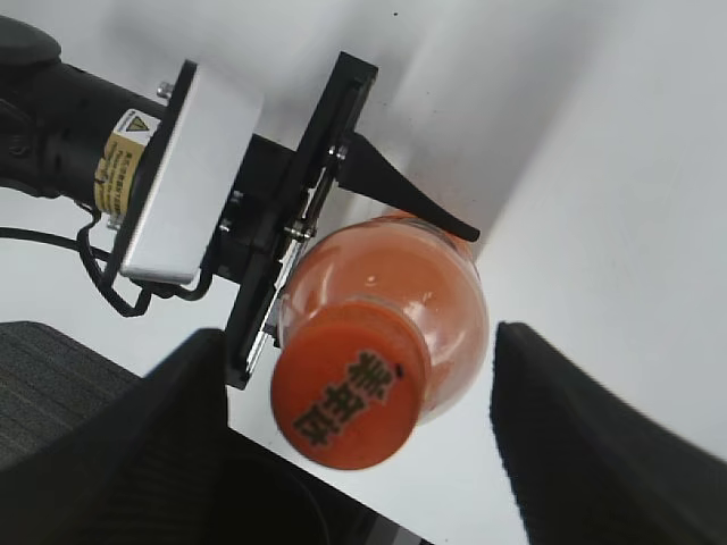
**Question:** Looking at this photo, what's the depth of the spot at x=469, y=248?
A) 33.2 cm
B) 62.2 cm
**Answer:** A

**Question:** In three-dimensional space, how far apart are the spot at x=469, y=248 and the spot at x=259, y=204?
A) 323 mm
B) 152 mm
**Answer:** B

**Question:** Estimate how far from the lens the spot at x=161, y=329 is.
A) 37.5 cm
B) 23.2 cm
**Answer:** A

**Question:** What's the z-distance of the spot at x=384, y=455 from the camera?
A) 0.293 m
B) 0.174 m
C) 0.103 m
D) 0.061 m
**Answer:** C

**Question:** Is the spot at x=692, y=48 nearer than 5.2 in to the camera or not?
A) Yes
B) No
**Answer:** B

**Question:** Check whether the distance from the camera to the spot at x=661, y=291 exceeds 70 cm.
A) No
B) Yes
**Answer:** A

